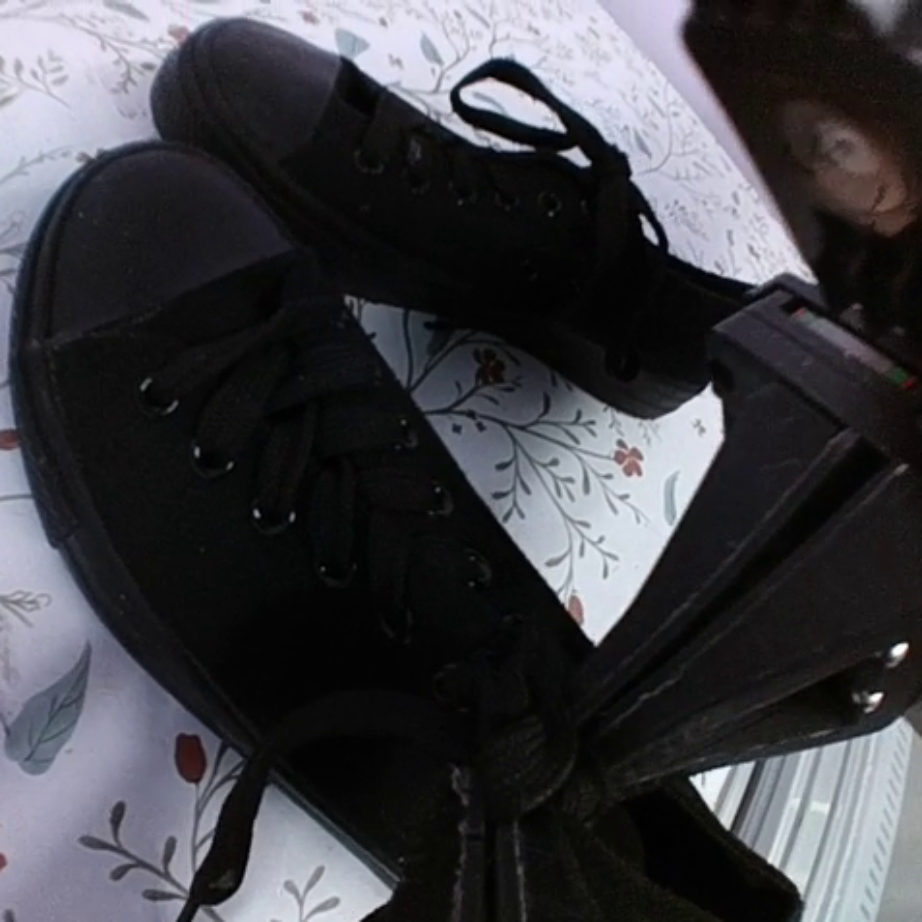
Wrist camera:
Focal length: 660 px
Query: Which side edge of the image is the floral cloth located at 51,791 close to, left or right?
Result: Left.
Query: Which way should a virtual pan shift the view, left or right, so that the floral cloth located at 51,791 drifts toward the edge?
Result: Right.
